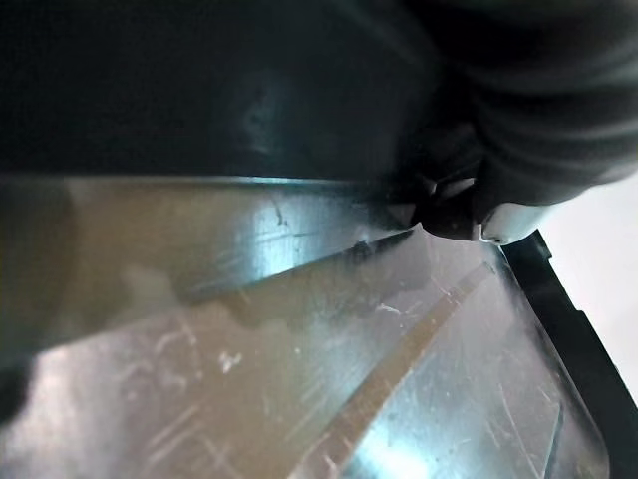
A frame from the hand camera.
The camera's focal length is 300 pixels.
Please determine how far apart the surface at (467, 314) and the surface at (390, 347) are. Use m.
about 0.038 metres
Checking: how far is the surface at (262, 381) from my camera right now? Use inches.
about 2.2 inches
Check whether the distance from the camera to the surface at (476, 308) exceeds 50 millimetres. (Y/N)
Y
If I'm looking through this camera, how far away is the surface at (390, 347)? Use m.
about 0.080 metres
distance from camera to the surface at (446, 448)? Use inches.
about 3.2 inches
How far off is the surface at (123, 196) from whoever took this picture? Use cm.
about 3.5 centimetres
